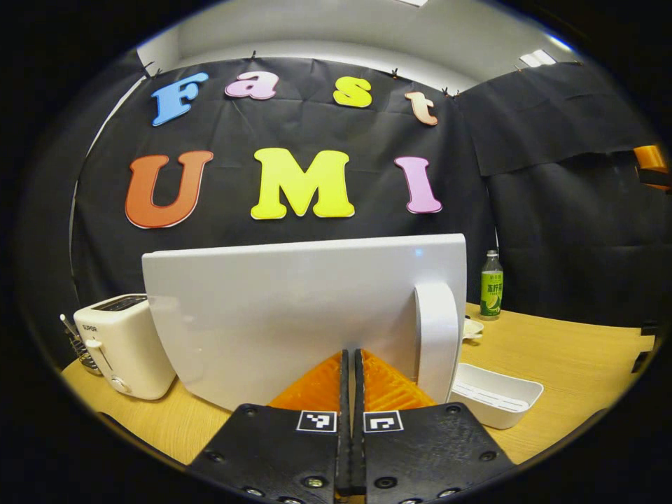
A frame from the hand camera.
Prompt: Check whether the distance from the camera to the spot at (535, 171) exceeds 47 centimetres. Yes or no?
Response: yes

Prompt: distance camera the spot at (390, 417)
Response: 5.9 centimetres

Prompt: The spot at (415, 260) or the spot at (483, 205), which one's closer?
Response: the spot at (415, 260)

Prompt: If you measured straight from the spot at (395, 334) to the spot at (535, 171) with a ruler, what would you get?
Response: 109.6 centimetres

Prompt: Compared to the spot at (397, 347), how much farther from the lens is the spot at (361, 191)?
Response: 64.9 centimetres

Prompt: For this image, determine the depth of the spot at (395, 334).
Response: 13.8 centimetres

Prompt: how far between the spot at (397, 347) and the spot at (415, 260)
Response: 7.0 centimetres

